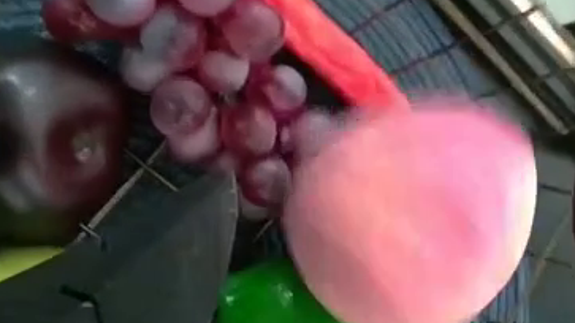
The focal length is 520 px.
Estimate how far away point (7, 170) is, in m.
0.129
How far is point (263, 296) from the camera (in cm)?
16.7
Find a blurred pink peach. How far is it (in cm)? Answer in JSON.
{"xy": [407, 220], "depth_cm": 14.3}
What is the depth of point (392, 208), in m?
0.144
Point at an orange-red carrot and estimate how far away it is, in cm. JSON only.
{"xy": [330, 49], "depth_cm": 19.9}
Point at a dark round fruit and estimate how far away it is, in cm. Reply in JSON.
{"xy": [5, 144], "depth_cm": 12.8}
